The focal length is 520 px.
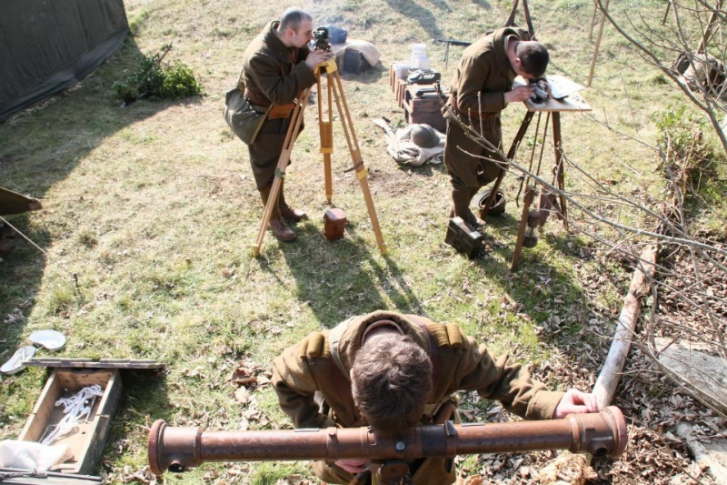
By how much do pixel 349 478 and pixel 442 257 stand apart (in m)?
3.33

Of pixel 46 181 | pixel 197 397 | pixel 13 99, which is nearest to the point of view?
pixel 197 397

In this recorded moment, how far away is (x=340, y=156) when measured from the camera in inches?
311

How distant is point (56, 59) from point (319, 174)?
6.57m

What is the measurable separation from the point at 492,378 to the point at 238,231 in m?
4.31

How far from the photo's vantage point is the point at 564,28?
12836 mm

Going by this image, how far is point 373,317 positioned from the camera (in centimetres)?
228

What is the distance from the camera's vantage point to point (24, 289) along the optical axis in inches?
209

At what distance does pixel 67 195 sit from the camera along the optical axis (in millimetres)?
6797

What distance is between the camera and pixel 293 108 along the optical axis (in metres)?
5.31

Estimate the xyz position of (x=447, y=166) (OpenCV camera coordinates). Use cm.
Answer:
(92, -83, 562)

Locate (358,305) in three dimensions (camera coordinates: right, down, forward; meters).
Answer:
(-0.05, 0.63, 5.18)

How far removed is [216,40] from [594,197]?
11554mm

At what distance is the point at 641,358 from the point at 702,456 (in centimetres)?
95

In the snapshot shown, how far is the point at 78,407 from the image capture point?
13.6 feet

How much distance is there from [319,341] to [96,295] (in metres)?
3.79

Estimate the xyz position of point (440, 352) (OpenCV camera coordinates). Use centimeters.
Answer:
(36, 51, 240)

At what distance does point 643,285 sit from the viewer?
16.6 feet

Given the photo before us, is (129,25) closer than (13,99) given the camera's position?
No

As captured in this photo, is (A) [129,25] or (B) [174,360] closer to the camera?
(B) [174,360]

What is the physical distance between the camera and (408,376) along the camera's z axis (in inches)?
74.7

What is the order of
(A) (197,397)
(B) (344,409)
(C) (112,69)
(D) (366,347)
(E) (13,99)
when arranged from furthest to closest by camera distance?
(C) (112,69) > (E) (13,99) > (A) (197,397) > (B) (344,409) > (D) (366,347)

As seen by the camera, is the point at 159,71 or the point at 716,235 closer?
the point at 716,235
